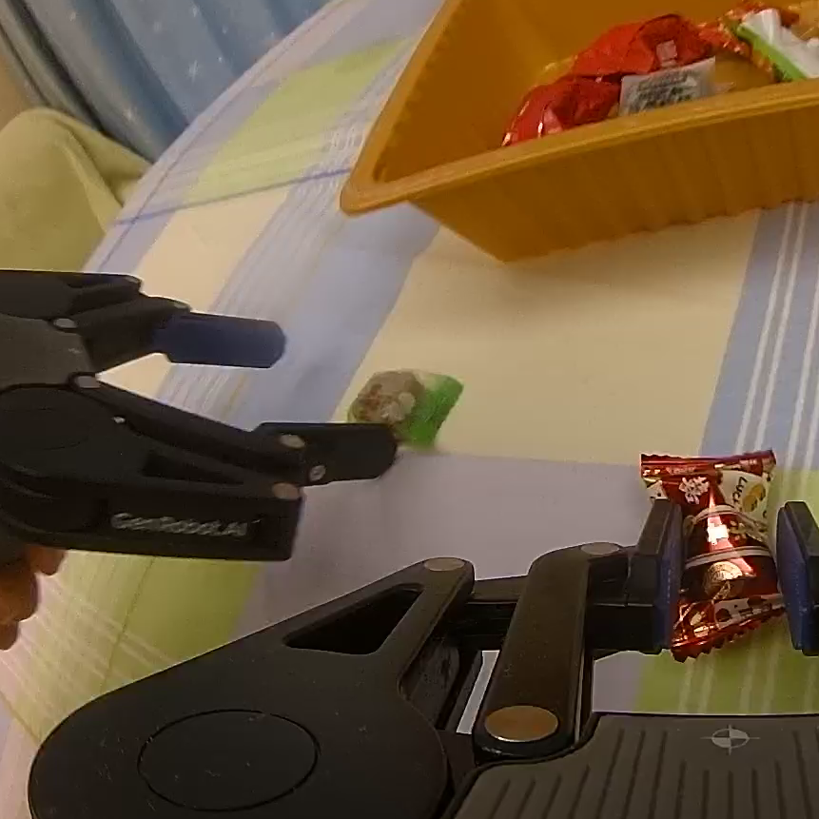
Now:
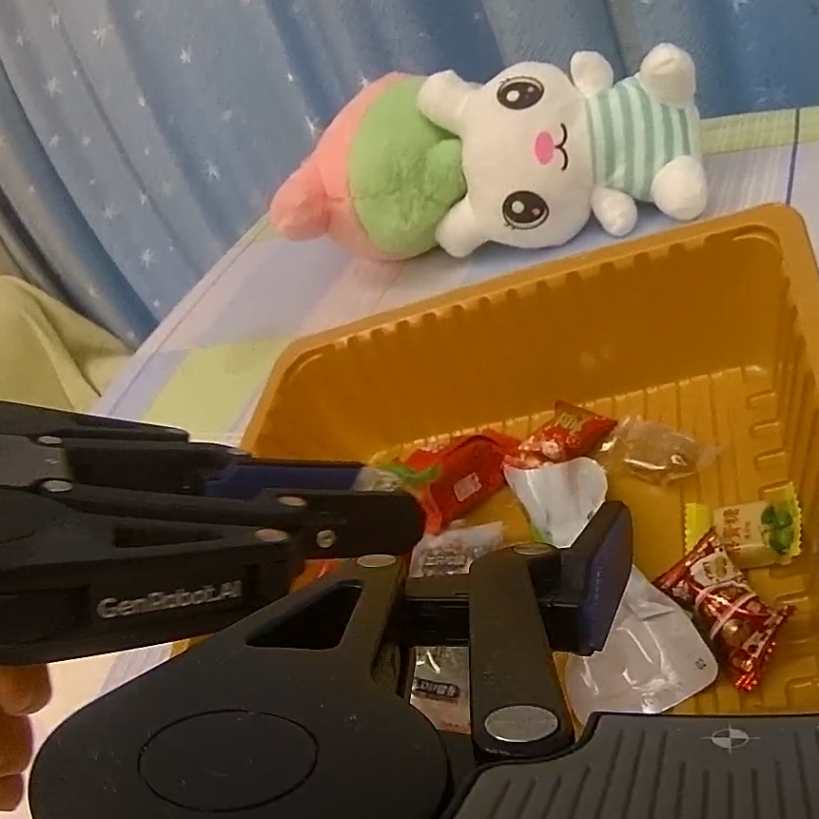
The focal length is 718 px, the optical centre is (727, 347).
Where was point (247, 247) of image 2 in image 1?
[340, 4]
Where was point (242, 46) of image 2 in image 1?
out of view
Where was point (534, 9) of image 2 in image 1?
out of view
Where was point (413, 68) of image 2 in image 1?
out of view
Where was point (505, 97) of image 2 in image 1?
out of view
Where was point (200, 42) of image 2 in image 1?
out of view
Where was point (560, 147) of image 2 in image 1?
out of view
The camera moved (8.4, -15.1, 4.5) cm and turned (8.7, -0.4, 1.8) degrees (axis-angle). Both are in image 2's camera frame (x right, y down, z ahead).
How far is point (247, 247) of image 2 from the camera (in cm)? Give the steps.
Same point in image 1: (340, 4)
Lens distortion: too large to triangulate
Depth ~ 64.4 cm
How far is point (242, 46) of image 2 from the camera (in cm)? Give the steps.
Same point in image 1: out of view, so can't triangulate
Depth ~ 63.5 cm
